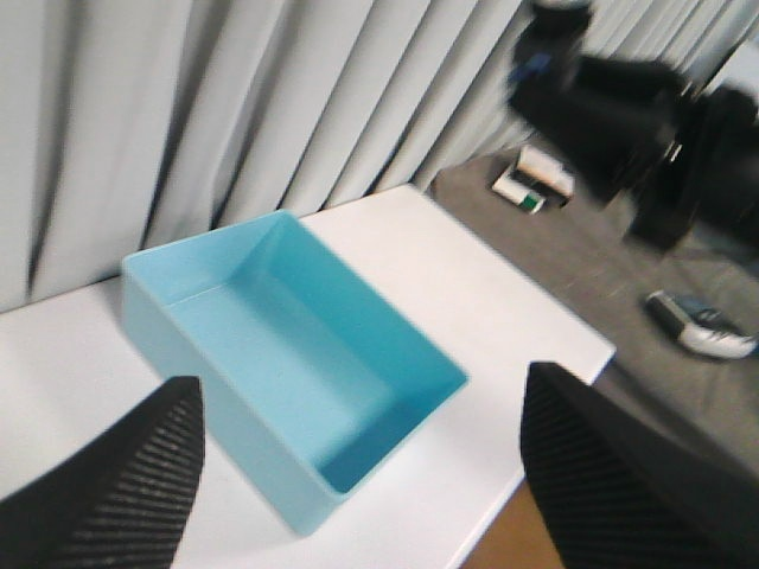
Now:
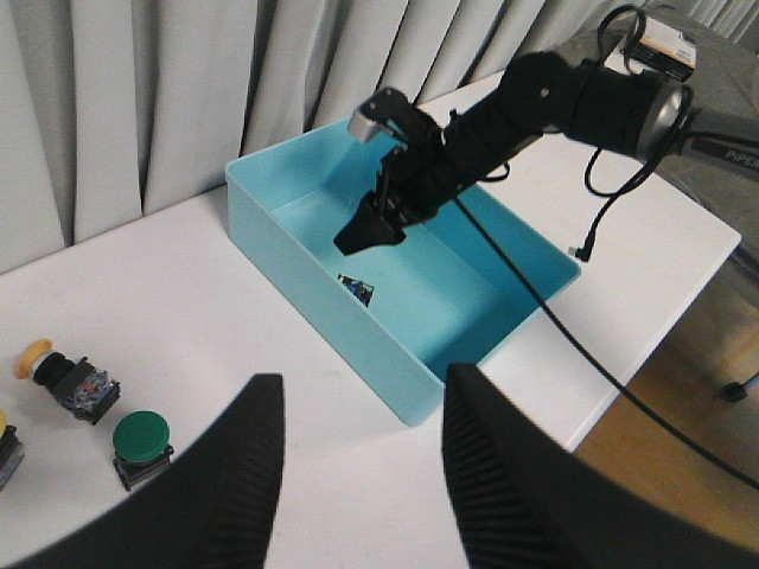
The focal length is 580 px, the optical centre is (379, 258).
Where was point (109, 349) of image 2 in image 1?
out of view
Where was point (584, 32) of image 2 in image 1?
[477, 156]
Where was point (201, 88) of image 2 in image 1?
[106, 180]
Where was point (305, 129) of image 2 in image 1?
[211, 227]
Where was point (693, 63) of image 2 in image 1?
[569, 192]
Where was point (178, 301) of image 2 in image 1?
[54, 398]
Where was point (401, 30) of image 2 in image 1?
[314, 137]
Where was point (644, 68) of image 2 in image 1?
[528, 192]
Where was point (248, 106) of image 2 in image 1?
[154, 199]
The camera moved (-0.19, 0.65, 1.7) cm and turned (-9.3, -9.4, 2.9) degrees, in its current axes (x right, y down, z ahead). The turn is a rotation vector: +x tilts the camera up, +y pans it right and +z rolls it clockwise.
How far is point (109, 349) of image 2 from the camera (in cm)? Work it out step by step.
In image 1: out of view, so can't triangulate
Depth ≈ 54.2 cm
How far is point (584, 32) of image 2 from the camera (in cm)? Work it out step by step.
In image 1: (477, 156)
Lens distortion: small
Without the rotation = (477, 156) rotated by (9.3, 9.4, -2.9) degrees = (577, 40)
Parallax in y = 40 - 32 = 8 px, too small to triangulate
Depth ≈ 132.9 cm
